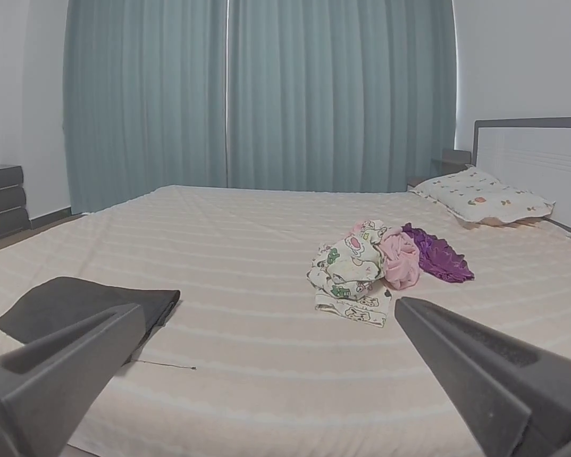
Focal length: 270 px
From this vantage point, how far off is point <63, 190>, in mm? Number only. 2090
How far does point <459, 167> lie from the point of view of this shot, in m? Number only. 1.640
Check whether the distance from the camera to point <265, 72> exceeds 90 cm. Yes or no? yes
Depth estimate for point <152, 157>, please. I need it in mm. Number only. 2024
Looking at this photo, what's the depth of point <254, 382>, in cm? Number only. 39.4
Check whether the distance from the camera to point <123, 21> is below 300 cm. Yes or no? yes
